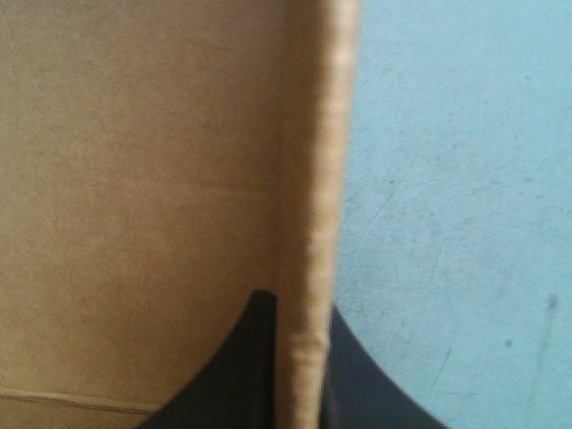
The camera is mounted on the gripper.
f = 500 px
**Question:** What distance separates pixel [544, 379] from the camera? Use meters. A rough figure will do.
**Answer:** Depth: 0.30 m.

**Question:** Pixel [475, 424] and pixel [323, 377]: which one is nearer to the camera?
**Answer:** Pixel [323, 377], by the look of it.

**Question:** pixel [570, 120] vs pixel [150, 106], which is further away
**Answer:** The farther one is pixel [570, 120].

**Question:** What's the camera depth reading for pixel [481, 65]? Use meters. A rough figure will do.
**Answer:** The depth is 0.33 m.

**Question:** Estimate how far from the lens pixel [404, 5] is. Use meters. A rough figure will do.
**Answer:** Depth: 0.33 m.

